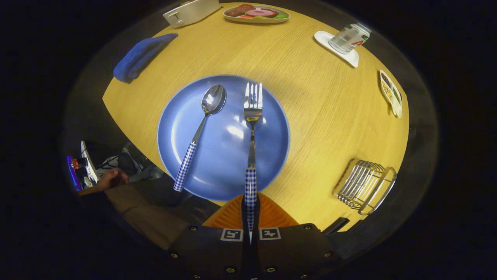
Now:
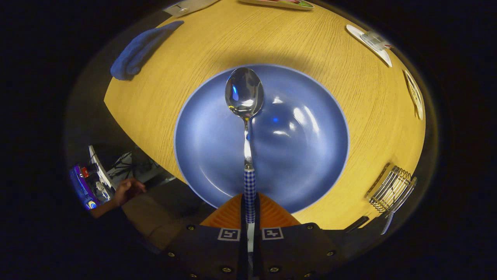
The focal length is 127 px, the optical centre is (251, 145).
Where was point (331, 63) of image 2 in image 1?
[285, 71]
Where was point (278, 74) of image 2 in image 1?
[234, 82]
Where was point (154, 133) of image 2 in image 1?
[143, 127]
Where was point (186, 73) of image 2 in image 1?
[173, 81]
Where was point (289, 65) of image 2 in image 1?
[246, 75]
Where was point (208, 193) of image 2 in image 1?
[176, 174]
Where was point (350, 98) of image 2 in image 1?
[300, 97]
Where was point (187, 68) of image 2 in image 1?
[174, 77]
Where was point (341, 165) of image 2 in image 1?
[288, 152]
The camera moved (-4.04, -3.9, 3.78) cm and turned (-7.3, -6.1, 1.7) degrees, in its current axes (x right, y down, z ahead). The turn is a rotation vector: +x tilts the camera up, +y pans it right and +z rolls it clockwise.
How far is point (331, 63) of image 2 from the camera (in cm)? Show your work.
In image 1: (285, 71)
Lens distortion: too large to triangulate
Estimated depth ≈ 11.4 cm
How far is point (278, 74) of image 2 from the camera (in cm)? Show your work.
In image 1: (234, 82)
Lens distortion: too large to triangulate
Estimated depth ≈ 11.4 cm
